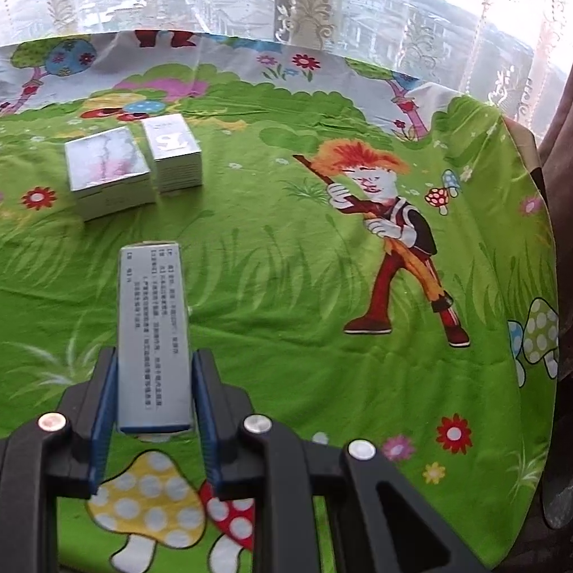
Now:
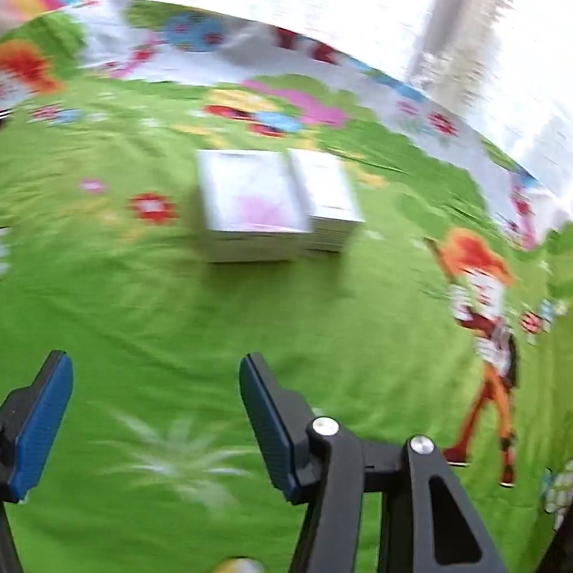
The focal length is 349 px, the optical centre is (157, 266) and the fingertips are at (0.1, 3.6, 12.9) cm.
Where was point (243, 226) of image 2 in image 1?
[96, 183]
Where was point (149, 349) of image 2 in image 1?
[42, 294]
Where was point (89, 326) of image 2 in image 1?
out of view
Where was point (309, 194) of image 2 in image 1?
[154, 145]
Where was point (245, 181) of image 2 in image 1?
[98, 152]
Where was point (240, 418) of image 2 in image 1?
[117, 327]
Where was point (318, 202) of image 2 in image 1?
[162, 148]
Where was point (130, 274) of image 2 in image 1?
[23, 247]
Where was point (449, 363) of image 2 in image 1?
[336, 246]
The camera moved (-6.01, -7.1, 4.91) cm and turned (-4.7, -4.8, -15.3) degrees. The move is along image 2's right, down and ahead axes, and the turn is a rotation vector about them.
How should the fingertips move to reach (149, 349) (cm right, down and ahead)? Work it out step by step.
In image 1: (42, 294)
Lens distortion: small
Without the rotation = (42, 294) rotated by (4.7, 4.8, 15.3) degrees = (74, 239)
Disparity in y = 239 - 349 = -110 px
Pixels from centre = 239 - 266 = -27 px
Depth = (focal length · move down - pixels from centre · move ahead) / disparity = (349 · (-7.1) - (-27) · 4.91) / (-110) = (-2477.9 - (-132.57)) / (-110) = -2345.33 / (-110) = 21.3 cm
Right of the camera = (x - centre x) · depth / focal length = (149 - 157) · 21.3 / 349 = -0.5 cm
Down from the camera = (y - centre y) · depth / focal length = (349 - 266) · 21.3 / 349 = 5.1 cm
Offset = (right, down, depth) - fingertips = (-0.5, 5.1, 21.3) - (0.1, 3.6, 12.9) = (-0.6, 1.5, 8.4) cm
Would the fingertips close on that exact spot? no
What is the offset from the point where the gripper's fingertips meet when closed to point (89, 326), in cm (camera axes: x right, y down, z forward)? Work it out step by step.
In image 1: out of view, so can't triangulate
Depth by eye ≈ 21.6 cm
Right of the camera = (x - centre x) · depth / focal length = (89 - 157) · 21.6 / 349 = -4.2 cm
Down from the camera = (y - centre y) · depth / focal length = (326 - 266) · 21.6 / 349 = 3.7 cm
Offset = (right, down, depth) - fingertips = (-4.2, 3.7, 21.6) - (0.1, 3.6, 12.9) = (-4.3, 0.1, 8.7) cm
Would the fingertips close on that exact spot? no
